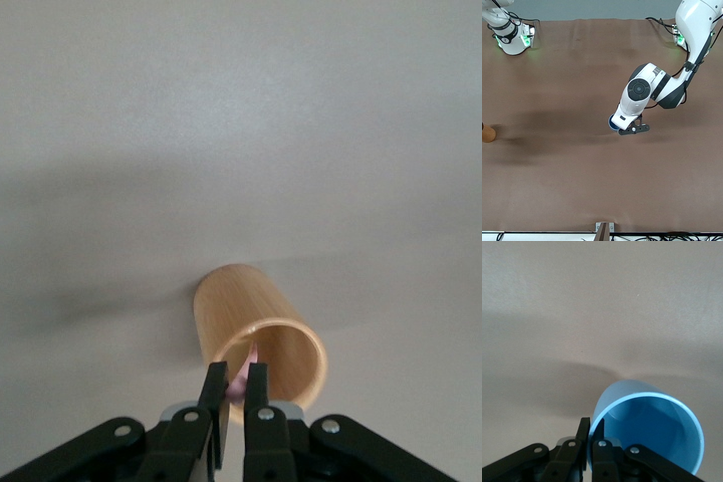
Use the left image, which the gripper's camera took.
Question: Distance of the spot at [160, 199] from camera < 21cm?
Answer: no

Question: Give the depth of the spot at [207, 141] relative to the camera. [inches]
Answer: 13.2in

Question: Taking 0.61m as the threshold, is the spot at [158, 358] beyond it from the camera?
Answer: no

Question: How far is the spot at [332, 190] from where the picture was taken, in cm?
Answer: 36.6cm

